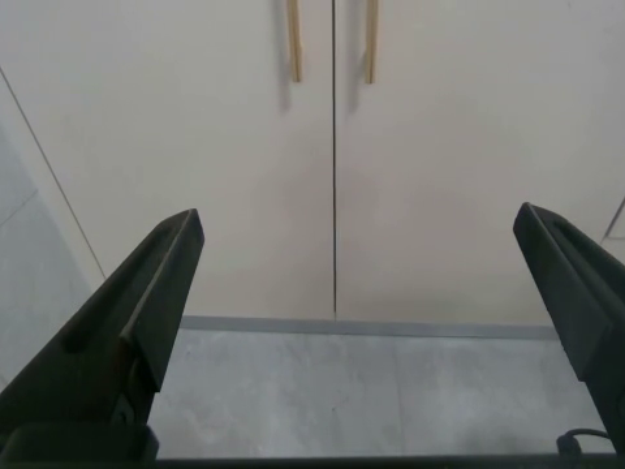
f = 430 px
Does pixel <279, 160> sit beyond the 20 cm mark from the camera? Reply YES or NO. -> YES
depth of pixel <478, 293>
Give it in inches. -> 27 in
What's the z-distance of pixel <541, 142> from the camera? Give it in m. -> 0.51 m
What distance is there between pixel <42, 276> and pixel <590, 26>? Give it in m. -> 0.78 m
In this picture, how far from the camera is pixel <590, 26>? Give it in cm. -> 42 cm
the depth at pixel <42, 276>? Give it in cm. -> 63 cm
